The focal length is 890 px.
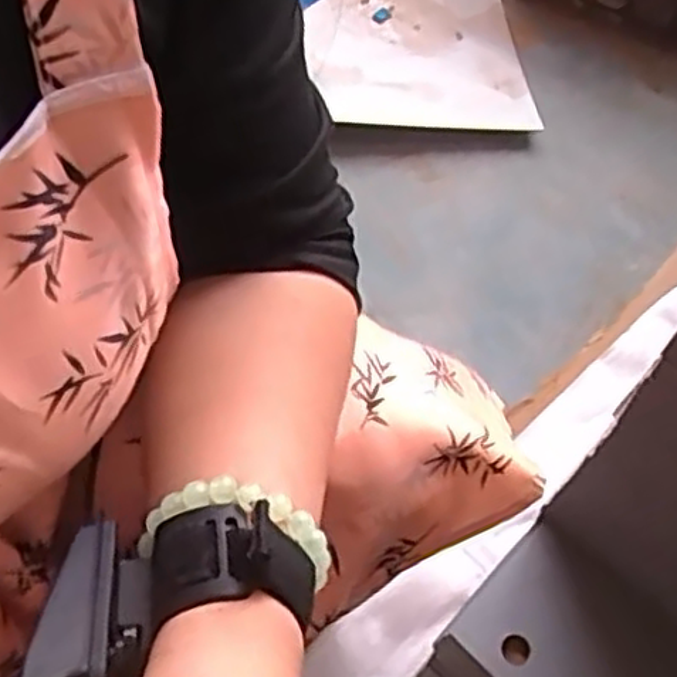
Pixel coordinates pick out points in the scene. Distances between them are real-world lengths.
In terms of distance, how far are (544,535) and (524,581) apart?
0.086ft

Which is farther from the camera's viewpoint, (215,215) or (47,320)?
(215,215)

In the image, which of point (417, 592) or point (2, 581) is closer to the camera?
point (2, 581)

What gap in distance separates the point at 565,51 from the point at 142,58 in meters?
1.06

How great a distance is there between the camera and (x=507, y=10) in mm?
1226

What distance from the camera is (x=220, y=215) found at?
0.33 meters

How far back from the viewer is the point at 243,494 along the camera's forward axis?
0.31 m

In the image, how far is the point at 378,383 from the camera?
437mm

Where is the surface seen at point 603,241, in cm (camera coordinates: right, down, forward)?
(30.5, -11.1, 101.2)

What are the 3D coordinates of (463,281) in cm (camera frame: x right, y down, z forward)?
(14.4, -6.6, 102.6)

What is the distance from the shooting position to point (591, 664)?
18.02 inches

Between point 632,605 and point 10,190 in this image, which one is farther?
point 632,605

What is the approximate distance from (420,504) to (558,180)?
0.70 m

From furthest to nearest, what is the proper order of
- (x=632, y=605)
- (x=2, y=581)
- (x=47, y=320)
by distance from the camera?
1. (x=632, y=605)
2. (x=2, y=581)
3. (x=47, y=320)

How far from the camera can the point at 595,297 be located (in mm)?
979

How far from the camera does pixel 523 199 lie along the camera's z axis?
1058 mm

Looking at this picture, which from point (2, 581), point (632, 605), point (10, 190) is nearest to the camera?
point (10, 190)

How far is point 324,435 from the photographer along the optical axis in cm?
36.0

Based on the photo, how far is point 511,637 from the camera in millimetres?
462

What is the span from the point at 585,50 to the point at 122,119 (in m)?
1.07

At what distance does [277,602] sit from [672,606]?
10.47 inches

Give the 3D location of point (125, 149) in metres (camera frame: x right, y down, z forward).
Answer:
(-0.066, -0.059, 0.273)

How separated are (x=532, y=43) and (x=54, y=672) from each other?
1103mm
